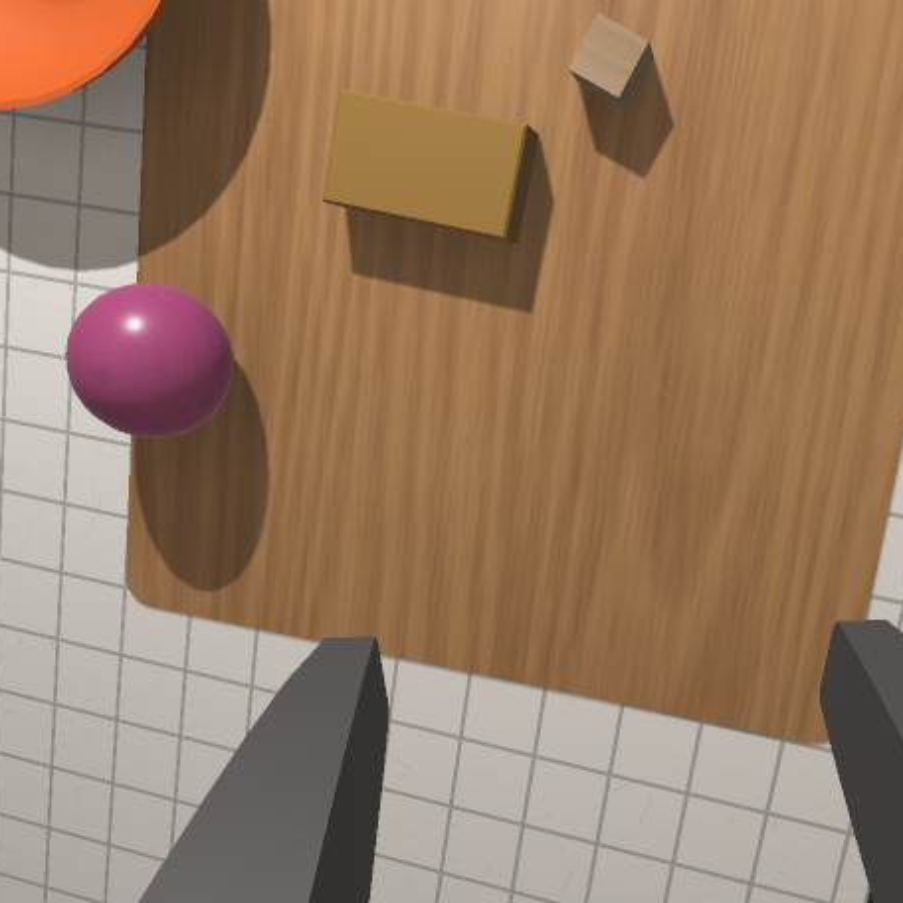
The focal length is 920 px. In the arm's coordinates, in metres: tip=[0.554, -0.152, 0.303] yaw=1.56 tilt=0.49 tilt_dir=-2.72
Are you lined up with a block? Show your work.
Block: pixel (430, 165)
Going straight down, the gripper lands at: (690, 447)
Gap right in the picture ≈ -0.103 m
Gap up in the picture ≈ 0.118 m
Picture right, in the arm's axes = (cos(yaw), sin(yaw)) = (cos(1.56), sin(1.56)) = (0.011, 1.000)
Picture up, in the arm's axes = (-sin(yaw), cos(yaw)) = (-1.000, 0.011)
Move = gap right · picture right + gap up · picture up = -0.103 · (0.011, 1.000) + 0.118 · (-1.000, 0.011) = (-0.119, -0.102) m
New position = tip + move = (0.554, -0.152) + (-0.119, -0.102) = (0.435, -0.254) m
Distance to move = √((-0.119)² + (-0.102)²) = 0.157 m
Lined up (within 0.02 m)? 0.157 ≥ 0.02, so no
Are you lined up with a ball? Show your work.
Ball: pixel (149, 361)
Going straight down, the gripper lands at: (690, 447)
Gap right in the picture ≈ -0.212 m
Gap up in the picture ≈ 0.043 m
Picture right, in the arm's axes = (cos(yaw), sin(yaw)) = (cos(1.56), sin(1.56)) = (0.011, 1.000)
Picture up, in the arm's axes = (-sin(yaw), cos(yaw)) = (-1.000, 0.011)
Move = gap right · picture right + gap up · picture up = -0.212 · (0.011, 1.000) + 0.043 · (-1.000, 0.011) = (-0.045, -0.212) m
New position = tip + move = (0.554, -0.152) + (-0.045, -0.212) = (0.509, -0.364) m
Distance to move = √((-0.045)² + (-0.212)²) = 0.217 m
Lined up (within 0.02 m)? 0.217 ≥ 0.02, so no
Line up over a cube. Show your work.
Cube: pixel (612, 62)
Going straight down, the gripper lands at: (690, 447)
Gap right in the picture ≈ -0.029 m
Gap up in the picture ≈ 0.153 m
Picture right, in the arm's axes = (cos(yaw), sin(yaw)) = (cos(1.56), sin(1.56)) = (0.011, 1.000)
Picture up, in the arm's axes = (-sin(yaw), cos(yaw)) = (-1.000, 0.011)
Move = gap right · picture right + gap up · picture up = -0.029 · (0.011, 1.000) + 0.153 · (-1.000, 0.011) = (-0.153, -0.027) m
New position = tip + move = (0.554, -0.152) + (-0.153, -0.027) = (0.401, -0.179) m
Distance to move = √((-0.153)² + (-0.027)²) = 0.155 m
Lined up already (within 0.02 m)? 0.155 ≥ 0.02, so no
